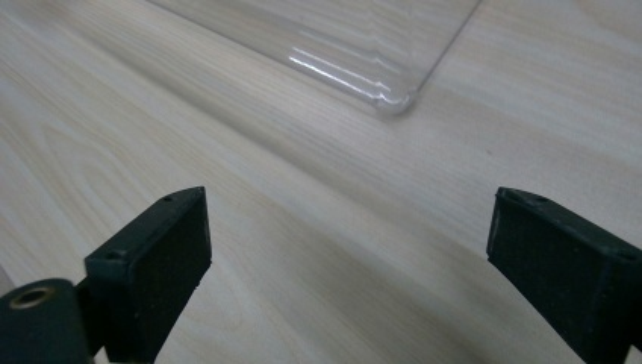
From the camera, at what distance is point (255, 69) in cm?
17.3

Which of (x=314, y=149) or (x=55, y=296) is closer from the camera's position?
(x=55, y=296)

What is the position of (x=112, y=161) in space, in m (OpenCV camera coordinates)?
(-0.112, -0.011, 0.177)

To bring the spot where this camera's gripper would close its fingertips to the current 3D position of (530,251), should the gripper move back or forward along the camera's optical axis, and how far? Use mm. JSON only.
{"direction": "back", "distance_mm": 35}

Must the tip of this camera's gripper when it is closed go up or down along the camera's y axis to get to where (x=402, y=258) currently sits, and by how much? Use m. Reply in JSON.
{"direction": "down", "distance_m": 0.022}

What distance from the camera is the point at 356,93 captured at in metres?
0.152

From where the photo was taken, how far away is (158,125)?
17.7 cm

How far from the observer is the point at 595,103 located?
0.125 metres

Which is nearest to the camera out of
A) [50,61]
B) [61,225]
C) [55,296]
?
[55,296]

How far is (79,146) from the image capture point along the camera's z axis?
187 millimetres

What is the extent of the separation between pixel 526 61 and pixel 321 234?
11.2 cm

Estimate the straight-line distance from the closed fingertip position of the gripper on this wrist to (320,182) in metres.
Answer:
0.032

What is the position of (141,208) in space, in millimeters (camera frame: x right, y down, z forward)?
(-88, 13, 161)

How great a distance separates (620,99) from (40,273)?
0.880 feet

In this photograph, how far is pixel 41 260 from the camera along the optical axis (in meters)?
0.167

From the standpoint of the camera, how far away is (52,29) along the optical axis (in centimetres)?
23.2

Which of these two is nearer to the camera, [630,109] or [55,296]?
[55,296]

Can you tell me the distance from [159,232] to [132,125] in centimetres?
13.8

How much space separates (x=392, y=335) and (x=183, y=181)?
11.6 centimetres

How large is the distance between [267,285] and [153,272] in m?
0.072

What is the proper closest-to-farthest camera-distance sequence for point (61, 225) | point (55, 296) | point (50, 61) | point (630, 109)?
point (55, 296) < point (630, 109) < point (61, 225) < point (50, 61)

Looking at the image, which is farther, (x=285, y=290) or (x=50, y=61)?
(x=50, y=61)

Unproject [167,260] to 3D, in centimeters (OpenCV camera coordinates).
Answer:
(-3.4, 1.7, 7.2)

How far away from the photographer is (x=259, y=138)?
0.158 meters

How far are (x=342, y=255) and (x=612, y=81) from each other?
124 millimetres

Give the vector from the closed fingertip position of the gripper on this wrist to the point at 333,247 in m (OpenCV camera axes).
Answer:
(-0.003, 0.020, 0.019)

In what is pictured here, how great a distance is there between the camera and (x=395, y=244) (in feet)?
0.413
